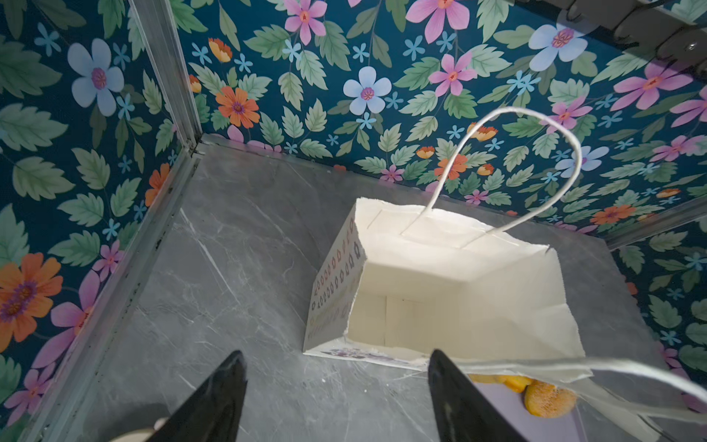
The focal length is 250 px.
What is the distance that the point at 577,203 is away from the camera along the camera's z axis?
0.650 meters

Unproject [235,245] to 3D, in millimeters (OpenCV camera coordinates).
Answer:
(-188, 37, 449)

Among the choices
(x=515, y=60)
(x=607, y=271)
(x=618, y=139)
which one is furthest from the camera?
(x=607, y=271)

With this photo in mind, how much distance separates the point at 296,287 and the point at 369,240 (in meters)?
0.207

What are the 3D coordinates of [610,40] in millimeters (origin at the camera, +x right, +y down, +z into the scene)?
(403, -254, 367)

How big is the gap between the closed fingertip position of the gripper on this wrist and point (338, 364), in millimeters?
349

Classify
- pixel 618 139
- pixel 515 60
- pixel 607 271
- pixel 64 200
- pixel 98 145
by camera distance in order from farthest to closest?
pixel 607 271 > pixel 618 139 > pixel 515 60 > pixel 98 145 > pixel 64 200

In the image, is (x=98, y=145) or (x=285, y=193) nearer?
(x=98, y=145)

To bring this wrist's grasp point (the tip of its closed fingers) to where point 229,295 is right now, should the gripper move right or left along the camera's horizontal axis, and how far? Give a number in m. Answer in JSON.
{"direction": "left", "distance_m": 0.179}

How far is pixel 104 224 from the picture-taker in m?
0.392

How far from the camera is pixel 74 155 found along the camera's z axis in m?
0.321

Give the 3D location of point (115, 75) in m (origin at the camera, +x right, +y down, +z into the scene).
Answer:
(-0.322, -0.201, 0.356)

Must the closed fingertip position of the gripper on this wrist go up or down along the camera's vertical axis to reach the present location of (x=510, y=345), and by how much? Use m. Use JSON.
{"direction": "down", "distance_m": 0.071}

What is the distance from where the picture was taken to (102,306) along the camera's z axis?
0.395 m

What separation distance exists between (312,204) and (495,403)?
1.571 feet

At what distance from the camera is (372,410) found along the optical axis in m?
0.385

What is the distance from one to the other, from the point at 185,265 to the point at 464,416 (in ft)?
1.481

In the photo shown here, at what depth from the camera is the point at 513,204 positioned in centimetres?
67.5

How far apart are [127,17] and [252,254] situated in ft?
1.230

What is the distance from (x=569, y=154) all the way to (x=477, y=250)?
459 millimetres

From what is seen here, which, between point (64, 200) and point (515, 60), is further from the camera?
point (515, 60)

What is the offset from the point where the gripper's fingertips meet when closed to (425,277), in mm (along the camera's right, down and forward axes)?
(129, 25, 271)

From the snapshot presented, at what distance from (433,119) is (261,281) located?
43.9 centimetres

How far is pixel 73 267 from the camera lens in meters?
0.349

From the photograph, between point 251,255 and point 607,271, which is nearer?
point 251,255

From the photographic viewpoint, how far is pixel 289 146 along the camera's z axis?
0.578 meters

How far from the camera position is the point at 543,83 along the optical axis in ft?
1.385
